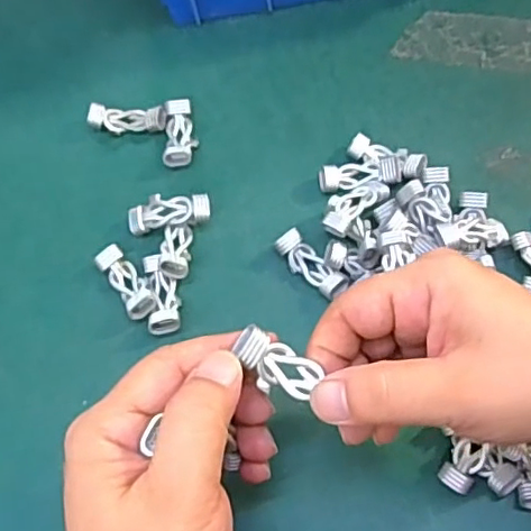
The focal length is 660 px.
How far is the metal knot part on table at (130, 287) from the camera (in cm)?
34.2
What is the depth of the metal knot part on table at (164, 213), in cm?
35.6
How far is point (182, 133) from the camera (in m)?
0.379
